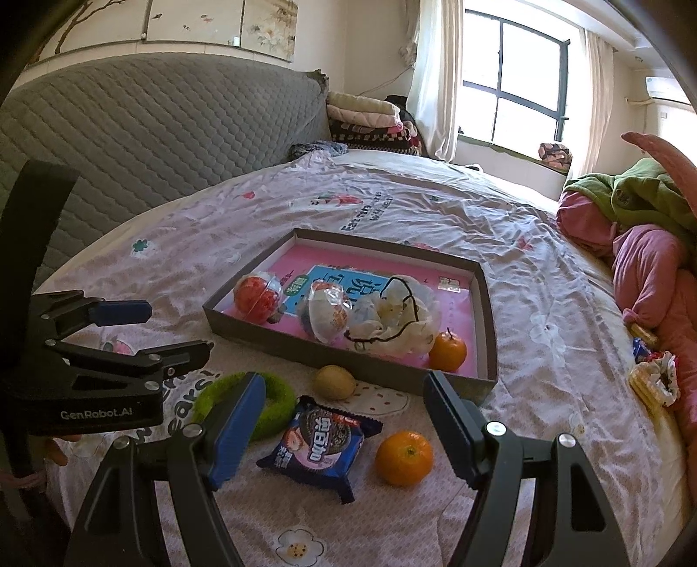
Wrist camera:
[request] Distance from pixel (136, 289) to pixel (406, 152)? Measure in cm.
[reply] They're about 186.2 centimetres apart.
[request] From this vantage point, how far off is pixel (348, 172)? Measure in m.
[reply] Roughly 0.857 metres.
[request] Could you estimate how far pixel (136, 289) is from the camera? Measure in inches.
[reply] 12.6 inches.
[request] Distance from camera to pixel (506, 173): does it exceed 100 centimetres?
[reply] yes
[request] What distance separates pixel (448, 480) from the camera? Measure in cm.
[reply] Its depth is about 15.6 centimetres.
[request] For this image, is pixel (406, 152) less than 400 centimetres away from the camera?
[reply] yes
